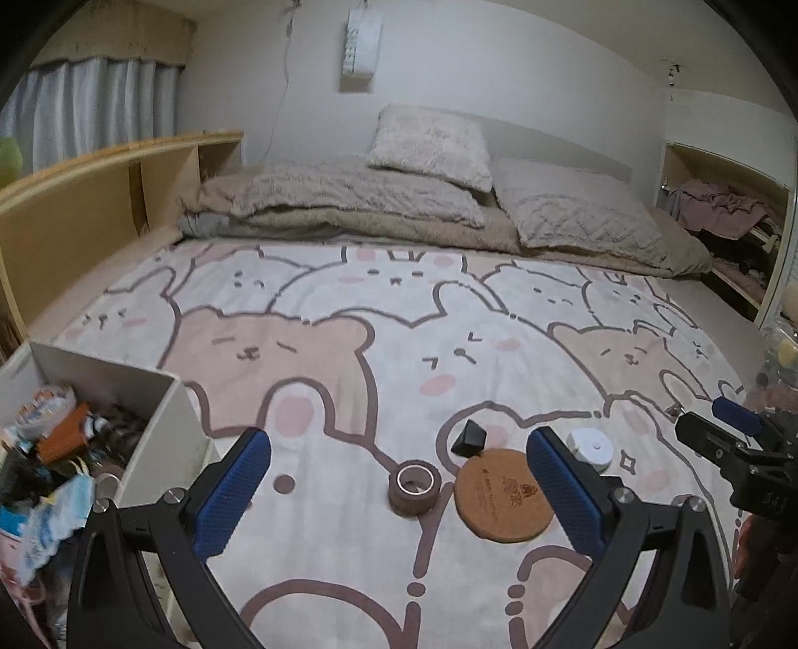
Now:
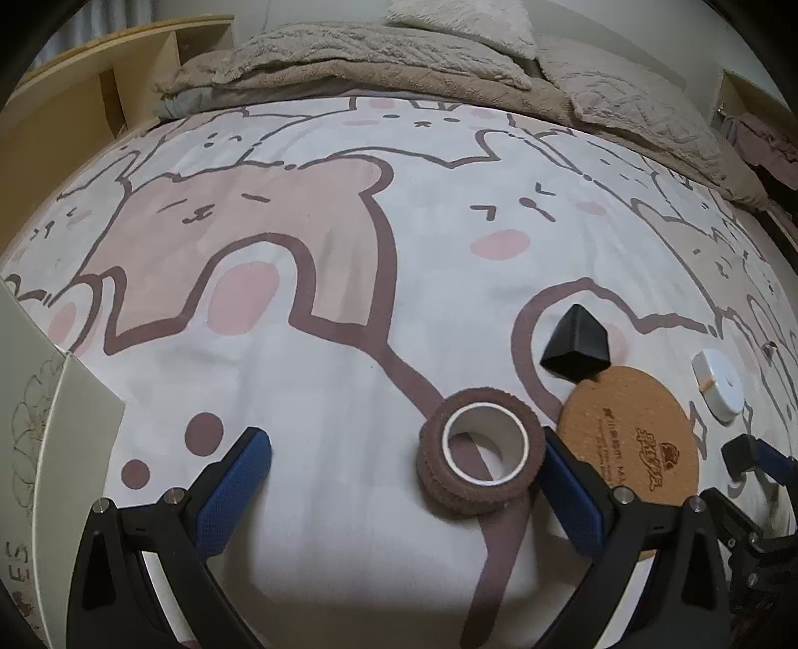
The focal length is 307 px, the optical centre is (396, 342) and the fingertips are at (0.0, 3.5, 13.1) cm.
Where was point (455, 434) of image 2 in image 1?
[405, 481]
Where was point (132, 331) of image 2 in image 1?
[224, 429]
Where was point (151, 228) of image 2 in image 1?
[213, 356]
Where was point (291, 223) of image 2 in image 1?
[314, 371]
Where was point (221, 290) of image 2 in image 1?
[280, 412]
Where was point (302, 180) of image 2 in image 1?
[316, 336]
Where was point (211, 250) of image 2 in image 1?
[266, 384]
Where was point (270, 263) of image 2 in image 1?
[306, 397]
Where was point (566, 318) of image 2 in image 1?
[464, 427]
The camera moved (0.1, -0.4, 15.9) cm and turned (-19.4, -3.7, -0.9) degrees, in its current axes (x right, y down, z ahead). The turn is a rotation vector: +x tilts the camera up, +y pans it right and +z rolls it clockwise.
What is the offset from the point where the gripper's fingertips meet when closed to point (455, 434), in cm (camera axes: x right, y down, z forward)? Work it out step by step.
Match in image 1: (405, 481)
Lens distortion: too large to triangulate
Depth by eye ≈ 11.7 cm
Right of the camera ≈ 2.4 cm
Down from the camera ≈ 3.7 cm
Offset = (right, down, depth) - fingertips = (2.4, 3.7, 11.7) - (0.0, 3.5, 13.1) = (2.4, 0.2, -1.4) cm
If I closed now, would that point be between the fingertips? maybe
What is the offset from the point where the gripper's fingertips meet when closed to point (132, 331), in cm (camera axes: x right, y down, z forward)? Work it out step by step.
Match in image 1: (224, 429)
Lens distortion: too large to triangulate
Depth by eye ≈ 13.6 cm
Right of the camera ≈ -16.2 cm
Down from the camera ≈ -0.7 cm
Offset = (right, down, depth) - fingertips = (-16.2, -0.7, 13.6) - (0.0, 3.5, 13.1) = (-16.2, -4.2, 0.5) cm
If I closed now, would that point be between the fingertips? no
